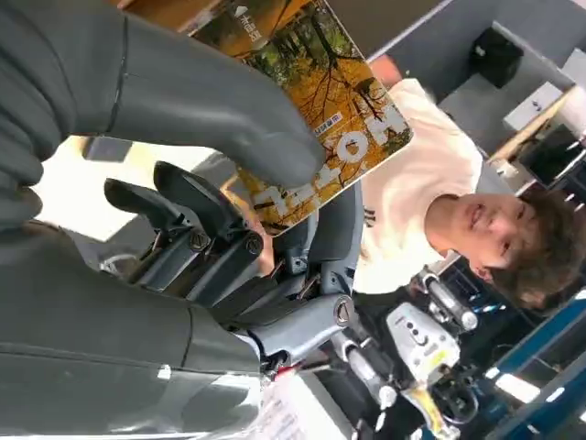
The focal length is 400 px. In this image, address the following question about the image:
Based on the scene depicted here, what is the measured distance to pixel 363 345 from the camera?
80.57 inches

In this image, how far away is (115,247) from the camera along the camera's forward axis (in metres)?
2.003

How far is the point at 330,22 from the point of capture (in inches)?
4.79

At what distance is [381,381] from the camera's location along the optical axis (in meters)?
1.952

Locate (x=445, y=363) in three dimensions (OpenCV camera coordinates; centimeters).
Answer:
(77.2, 72.5, 194.9)

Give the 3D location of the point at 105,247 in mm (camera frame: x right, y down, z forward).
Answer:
(-897, 135, 1951)

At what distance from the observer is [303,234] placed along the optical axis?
5.41 inches

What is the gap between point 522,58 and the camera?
2.682 meters

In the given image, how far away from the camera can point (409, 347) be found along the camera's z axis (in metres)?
1.935

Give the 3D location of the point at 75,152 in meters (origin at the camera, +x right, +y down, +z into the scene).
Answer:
(-0.268, -0.083, 0.503)

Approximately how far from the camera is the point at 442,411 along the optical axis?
190.5 centimetres

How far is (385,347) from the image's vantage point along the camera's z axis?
2.038m
